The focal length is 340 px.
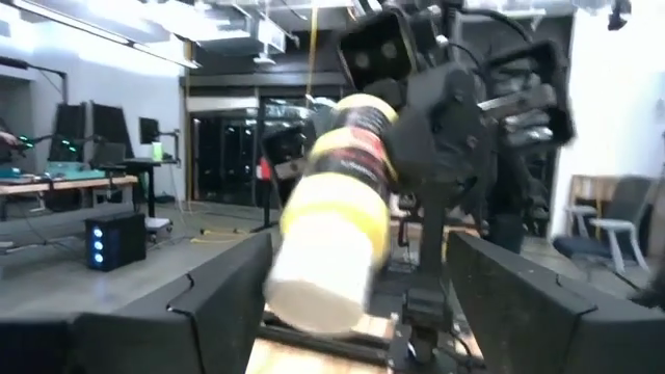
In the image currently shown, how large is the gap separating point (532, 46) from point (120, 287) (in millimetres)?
3673

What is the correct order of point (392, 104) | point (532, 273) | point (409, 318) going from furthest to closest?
point (409, 318), point (392, 104), point (532, 273)

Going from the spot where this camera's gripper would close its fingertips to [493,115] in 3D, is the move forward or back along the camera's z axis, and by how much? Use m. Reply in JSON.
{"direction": "forward", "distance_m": 0.073}

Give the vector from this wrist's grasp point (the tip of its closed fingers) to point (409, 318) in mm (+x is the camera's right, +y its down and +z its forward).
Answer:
(128, 216, 506)

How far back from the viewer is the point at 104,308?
104.33 inches

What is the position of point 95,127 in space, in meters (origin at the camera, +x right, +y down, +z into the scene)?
(-2.719, -0.718, 3.780)

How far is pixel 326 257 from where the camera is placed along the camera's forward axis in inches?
3.34

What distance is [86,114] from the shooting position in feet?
12.135

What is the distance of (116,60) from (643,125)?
6995 mm

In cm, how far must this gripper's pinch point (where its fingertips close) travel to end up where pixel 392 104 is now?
11.8

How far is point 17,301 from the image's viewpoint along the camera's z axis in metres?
2.662

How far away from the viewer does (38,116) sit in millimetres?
4407

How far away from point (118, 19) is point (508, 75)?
5737 mm

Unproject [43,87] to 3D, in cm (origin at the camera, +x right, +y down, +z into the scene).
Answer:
(-387.5, -136.6, 442.2)

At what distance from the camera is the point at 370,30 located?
0.206 metres

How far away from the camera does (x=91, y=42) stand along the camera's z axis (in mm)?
4747

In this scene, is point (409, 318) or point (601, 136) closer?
point (409, 318)

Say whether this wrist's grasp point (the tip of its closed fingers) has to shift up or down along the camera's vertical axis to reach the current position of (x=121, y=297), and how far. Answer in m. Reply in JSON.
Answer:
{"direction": "down", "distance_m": 0.897}

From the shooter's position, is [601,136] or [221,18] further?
[221,18]

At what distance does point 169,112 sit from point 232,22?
6.842 ft

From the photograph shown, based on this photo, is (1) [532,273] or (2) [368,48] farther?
(2) [368,48]

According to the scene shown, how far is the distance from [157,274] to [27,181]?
1.342 m

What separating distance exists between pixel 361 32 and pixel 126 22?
18.787 feet

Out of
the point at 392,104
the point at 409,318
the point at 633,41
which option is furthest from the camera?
the point at 633,41

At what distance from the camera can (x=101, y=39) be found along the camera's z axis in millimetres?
4841

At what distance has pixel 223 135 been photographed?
5.952 metres

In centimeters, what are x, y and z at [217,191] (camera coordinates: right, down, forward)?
(-214.0, 2.1, 615.0)
